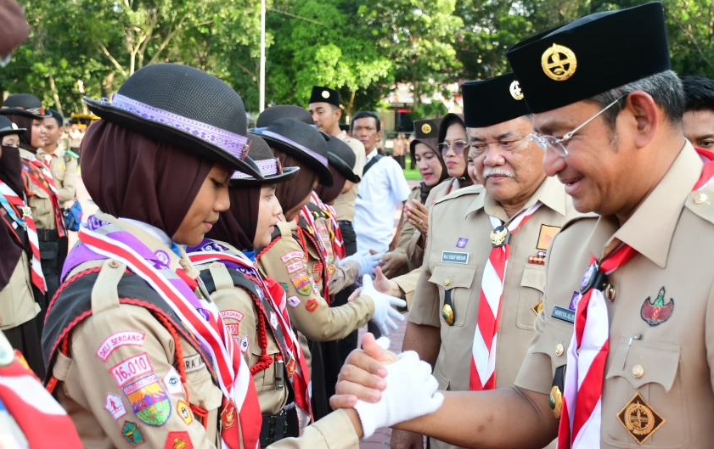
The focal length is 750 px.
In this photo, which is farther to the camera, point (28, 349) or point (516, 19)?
point (516, 19)

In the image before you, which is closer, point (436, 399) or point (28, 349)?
point (436, 399)

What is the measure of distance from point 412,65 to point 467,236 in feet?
95.2

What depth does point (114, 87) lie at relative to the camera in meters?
32.4

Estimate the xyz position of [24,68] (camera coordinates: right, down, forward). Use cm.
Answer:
(-1323, -619, 3104)

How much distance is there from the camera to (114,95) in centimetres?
234

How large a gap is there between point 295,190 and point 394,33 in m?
28.2

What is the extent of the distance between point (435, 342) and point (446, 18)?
27.7m

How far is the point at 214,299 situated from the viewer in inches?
112

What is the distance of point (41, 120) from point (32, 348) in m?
5.42

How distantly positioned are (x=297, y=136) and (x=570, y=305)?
2395 mm

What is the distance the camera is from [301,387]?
3.23 metres

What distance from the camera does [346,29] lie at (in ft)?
104

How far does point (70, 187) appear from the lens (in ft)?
40.1

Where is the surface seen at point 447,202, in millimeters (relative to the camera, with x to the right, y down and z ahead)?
(465, -112, 3821)

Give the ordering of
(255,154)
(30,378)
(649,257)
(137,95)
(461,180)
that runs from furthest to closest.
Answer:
1. (461,180)
2. (255,154)
3. (137,95)
4. (649,257)
5. (30,378)

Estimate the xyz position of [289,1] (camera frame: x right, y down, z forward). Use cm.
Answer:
(-310, -1028, 3540)

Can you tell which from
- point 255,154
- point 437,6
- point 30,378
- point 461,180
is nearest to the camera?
point 30,378

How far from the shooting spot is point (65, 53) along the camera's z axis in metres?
29.8

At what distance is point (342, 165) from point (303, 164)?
4.97 feet

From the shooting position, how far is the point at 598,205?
202 centimetres

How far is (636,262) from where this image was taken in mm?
1924

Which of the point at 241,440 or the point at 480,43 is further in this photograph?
the point at 480,43
